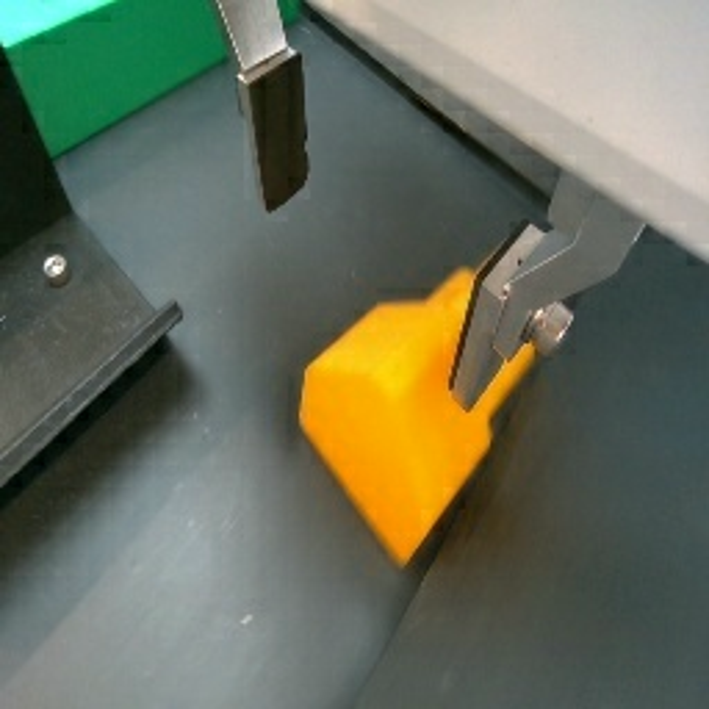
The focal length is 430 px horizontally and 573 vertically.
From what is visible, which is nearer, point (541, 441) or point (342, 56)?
point (541, 441)

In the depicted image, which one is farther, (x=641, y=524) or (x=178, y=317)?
(x=178, y=317)

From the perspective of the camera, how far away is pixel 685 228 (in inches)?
2.37

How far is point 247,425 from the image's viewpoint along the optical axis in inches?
7.58

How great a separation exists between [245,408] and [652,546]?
0.155 m

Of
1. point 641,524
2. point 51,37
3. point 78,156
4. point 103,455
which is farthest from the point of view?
point 78,156

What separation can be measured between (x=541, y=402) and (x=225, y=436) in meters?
0.141

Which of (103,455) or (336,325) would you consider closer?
(103,455)

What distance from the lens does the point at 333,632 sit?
0.162 meters

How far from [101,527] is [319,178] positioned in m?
0.180

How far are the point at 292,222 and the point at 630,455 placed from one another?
0.593 feet

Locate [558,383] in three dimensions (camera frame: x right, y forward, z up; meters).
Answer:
(0.096, 0.196, -0.010)

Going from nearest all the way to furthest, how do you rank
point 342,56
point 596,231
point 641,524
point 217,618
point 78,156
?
point 596,231, point 641,524, point 217,618, point 78,156, point 342,56

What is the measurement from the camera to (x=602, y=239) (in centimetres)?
8.5

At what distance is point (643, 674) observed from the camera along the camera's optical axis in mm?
111

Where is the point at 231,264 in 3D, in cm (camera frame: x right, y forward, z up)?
(-6.1, 22.8, 3.6)

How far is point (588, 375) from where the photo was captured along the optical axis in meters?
0.190

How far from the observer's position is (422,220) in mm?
256

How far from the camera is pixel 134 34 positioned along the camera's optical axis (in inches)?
9.69

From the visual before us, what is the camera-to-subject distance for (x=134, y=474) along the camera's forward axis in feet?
0.586

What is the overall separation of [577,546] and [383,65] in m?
0.264

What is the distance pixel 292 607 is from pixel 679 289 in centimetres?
20.0

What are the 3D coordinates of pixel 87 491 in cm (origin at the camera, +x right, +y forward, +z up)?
(-10.5, 17.4, -4.2)
